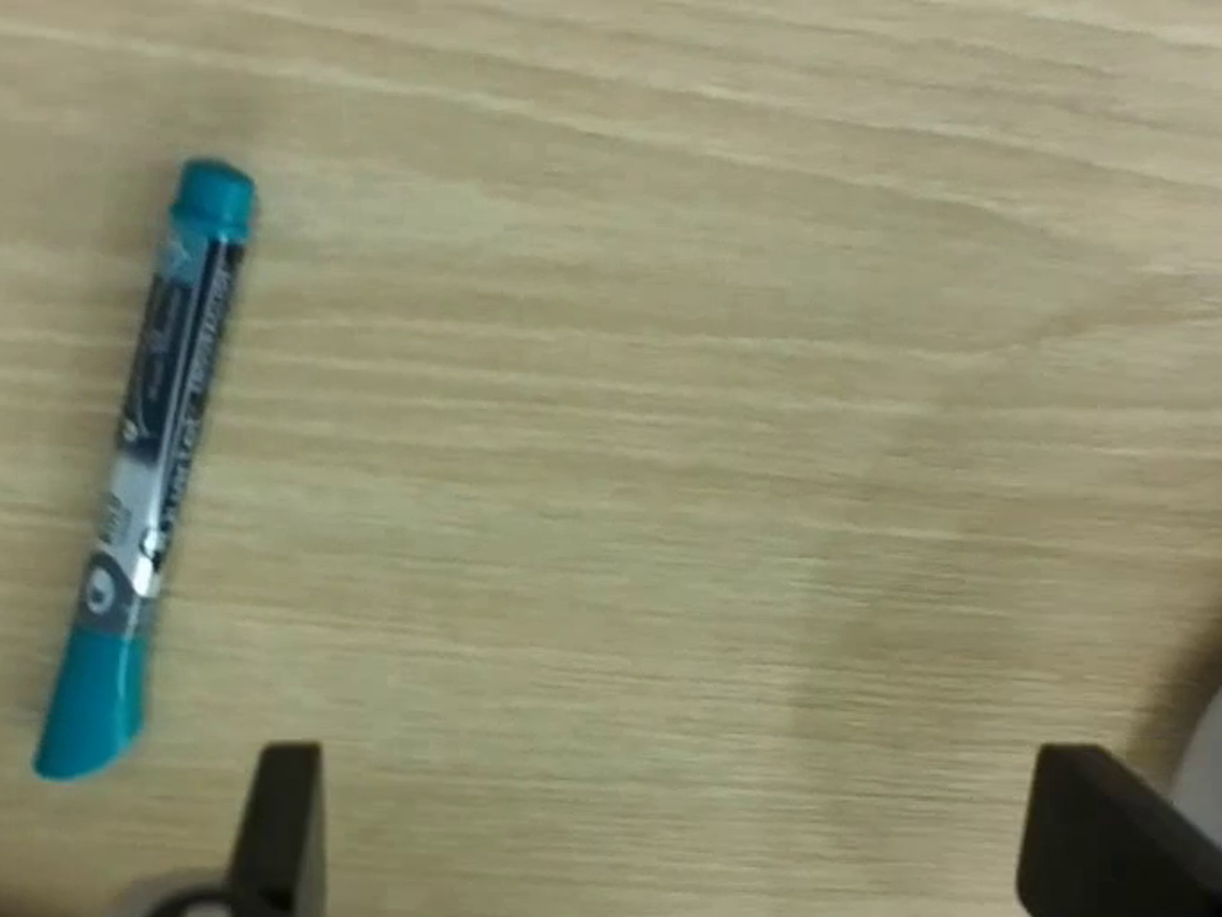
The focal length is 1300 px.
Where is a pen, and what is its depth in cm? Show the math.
Position in the image: (150, 461)
Endpoints: (79, 778), (230, 166)
Size in the image = sqrt((230 - 79)^2 + (778 - 166)^2) = 630 px
Physical size: about 13.1 cm
Distance = focal length * physical size / size in the image = 1300 * 13.1 / 630 = 27.0 cm
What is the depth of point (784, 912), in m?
0.326
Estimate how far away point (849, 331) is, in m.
0.271
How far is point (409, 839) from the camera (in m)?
0.315
